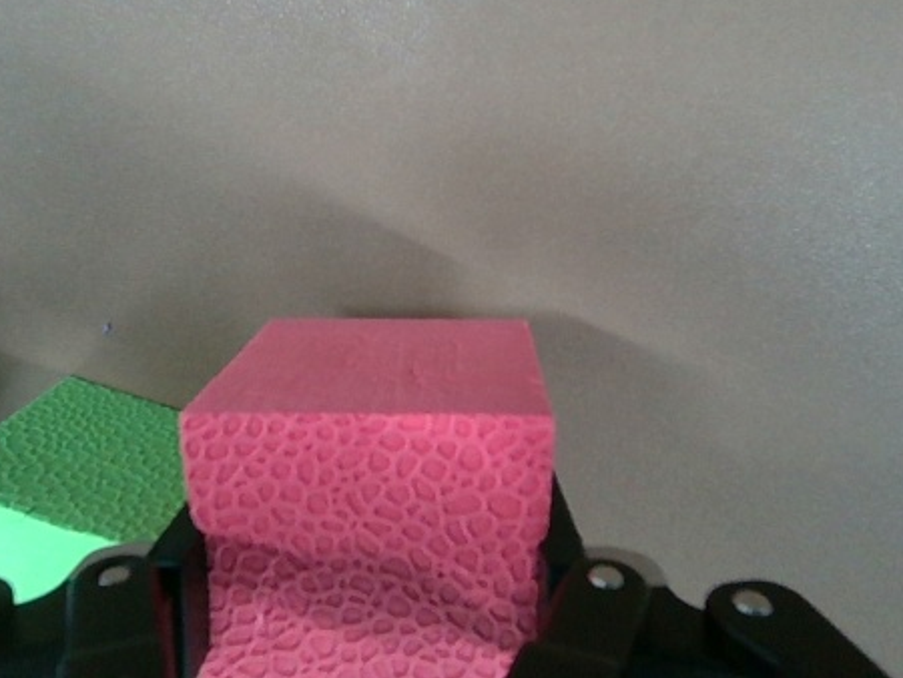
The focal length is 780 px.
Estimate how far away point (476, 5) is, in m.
0.192
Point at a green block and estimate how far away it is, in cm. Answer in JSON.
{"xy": [77, 474], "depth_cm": 18.8}
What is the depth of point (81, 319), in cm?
22.2
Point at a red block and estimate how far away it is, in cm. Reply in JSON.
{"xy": [368, 458], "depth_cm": 12.7}
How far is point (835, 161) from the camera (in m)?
0.191
